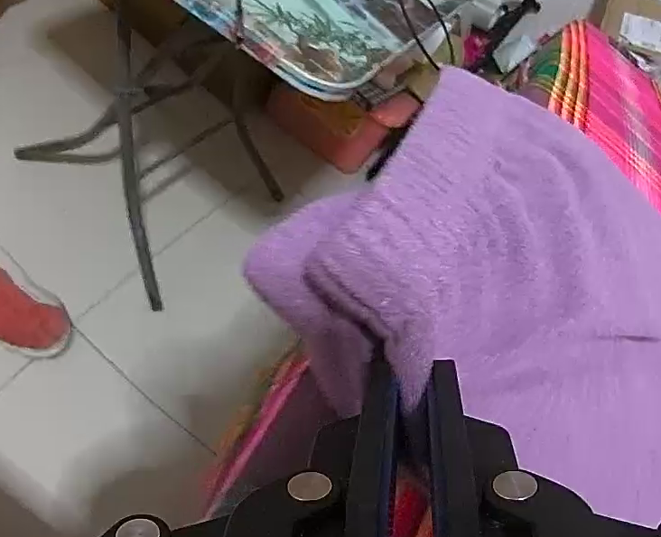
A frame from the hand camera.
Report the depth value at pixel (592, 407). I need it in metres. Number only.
0.152
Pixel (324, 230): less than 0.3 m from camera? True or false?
True.
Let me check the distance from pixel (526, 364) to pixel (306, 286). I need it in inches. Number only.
2.6
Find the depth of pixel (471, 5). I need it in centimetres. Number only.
130.6
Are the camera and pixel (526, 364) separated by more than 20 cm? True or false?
False.
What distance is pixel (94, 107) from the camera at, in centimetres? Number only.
108.3
